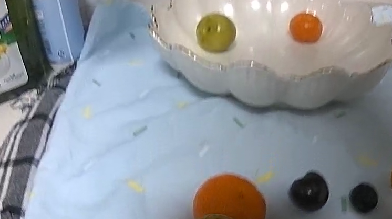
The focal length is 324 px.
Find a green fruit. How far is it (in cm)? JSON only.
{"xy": [214, 32], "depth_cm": 36.1}
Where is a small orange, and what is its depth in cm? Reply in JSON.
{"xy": [304, 27], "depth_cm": 39.2}
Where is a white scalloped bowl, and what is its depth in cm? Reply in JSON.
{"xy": [288, 92], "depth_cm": 25.9}
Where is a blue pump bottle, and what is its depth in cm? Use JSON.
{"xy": [56, 14], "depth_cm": 32.8}
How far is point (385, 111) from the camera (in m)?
0.305
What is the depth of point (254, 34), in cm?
42.3
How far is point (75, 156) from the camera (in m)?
0.257
